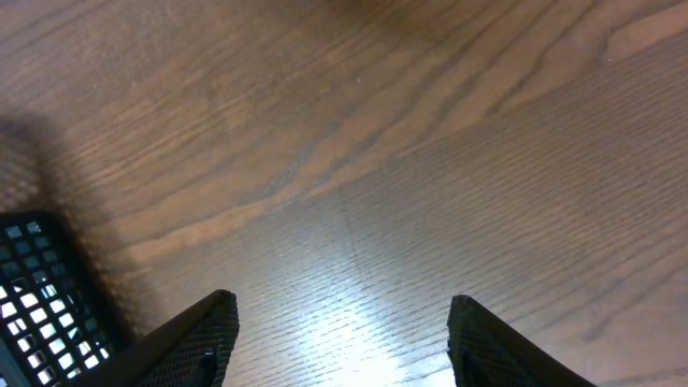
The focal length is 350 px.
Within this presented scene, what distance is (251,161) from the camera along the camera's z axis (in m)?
0.260

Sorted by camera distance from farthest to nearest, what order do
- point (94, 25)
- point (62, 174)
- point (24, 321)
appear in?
1. point (62, 174)
2. point (94, 25)
3. point (24, 321)

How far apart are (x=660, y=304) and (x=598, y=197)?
0.089 meters

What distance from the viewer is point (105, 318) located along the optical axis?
27.9cm

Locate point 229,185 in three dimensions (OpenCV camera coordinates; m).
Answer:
(-0.084, -0.005, 0.265)

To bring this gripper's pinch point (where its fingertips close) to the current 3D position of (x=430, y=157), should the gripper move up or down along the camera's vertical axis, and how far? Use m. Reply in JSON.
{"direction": "up", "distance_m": 0.059}

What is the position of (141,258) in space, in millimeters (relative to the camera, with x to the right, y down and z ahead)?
(-162, 54, 282)

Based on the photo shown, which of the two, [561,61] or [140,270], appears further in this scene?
[140,270]

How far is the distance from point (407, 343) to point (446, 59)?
8.24 inches

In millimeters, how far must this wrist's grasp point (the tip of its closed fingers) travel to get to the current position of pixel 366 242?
166

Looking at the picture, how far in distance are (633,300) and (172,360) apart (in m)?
0.302

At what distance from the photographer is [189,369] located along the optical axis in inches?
2.73

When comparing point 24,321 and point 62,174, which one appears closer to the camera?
point 24,321

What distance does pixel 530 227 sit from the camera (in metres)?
0.245

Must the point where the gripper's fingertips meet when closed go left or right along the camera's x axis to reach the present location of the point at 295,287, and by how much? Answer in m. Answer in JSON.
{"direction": "left", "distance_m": 0.035}

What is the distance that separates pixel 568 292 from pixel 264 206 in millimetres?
229

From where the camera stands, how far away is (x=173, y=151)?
26.6 cm

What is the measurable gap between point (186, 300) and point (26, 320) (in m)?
0.098

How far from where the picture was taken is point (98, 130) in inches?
10.64

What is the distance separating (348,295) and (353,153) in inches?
4.25

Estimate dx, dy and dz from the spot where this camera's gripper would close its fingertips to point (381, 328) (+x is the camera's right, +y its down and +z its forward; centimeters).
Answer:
(3.1, 7.0, 17.3)

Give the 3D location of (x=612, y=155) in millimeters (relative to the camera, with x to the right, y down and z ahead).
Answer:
(182, -25, 232)

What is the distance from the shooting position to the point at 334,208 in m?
0.258

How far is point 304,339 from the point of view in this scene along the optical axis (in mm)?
276

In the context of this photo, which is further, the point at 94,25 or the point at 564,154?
the point at 94,25

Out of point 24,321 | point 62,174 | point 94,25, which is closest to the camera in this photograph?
point 24,321

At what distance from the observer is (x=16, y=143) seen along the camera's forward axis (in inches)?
11.00
